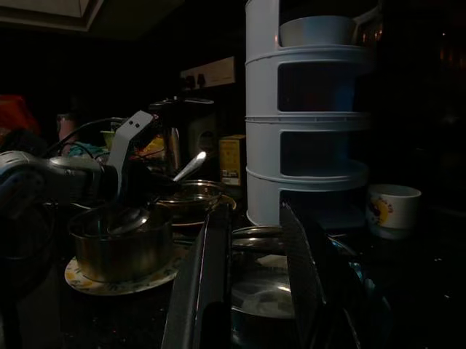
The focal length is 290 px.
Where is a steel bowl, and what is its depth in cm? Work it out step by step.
Location: (109, 257)
Edges: (76, 245), (172, 241)
Apparent size = √((172 - 76)² + (245 - 241)²) = 96 px
Physical size ≈ 12.8 cm
Distance from the camera = focal length × physical size / apparent size = 290 × 12.8 / 96 = 38.7 cm
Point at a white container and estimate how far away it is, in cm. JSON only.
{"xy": [316, 29], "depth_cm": 46.6}
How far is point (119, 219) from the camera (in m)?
0.452
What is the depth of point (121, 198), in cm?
41.8
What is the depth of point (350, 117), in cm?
47.1
